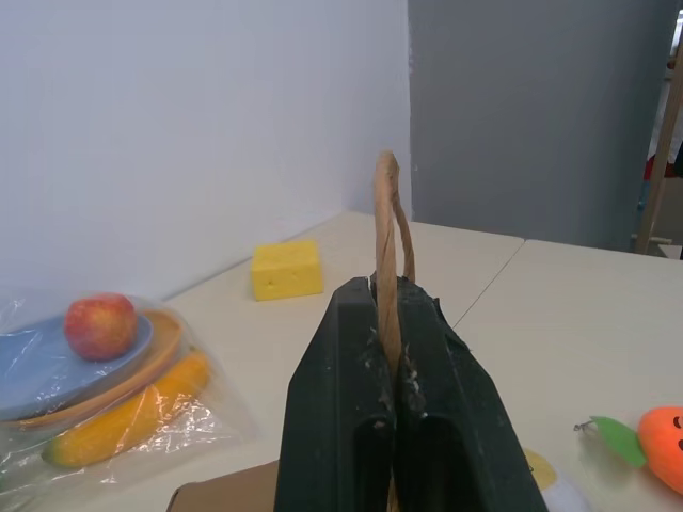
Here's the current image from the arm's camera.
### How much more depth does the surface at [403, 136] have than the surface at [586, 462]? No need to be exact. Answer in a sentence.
Measured from the camera, the surface at [403, 136] sits behind the surface at [586, 462] by 699 mm.

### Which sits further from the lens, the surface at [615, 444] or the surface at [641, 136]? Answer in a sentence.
Looking at the surface at [641, 136] and the surface at [615, 444], the one further back is the surface at [641, 136].

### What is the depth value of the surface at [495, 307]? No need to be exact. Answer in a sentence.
The range from the camera to the surface at [495, 307] is 515 mm.

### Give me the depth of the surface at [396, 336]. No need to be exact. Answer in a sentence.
The camera sees the surface at [396, 336] at a depth of 67 mm.

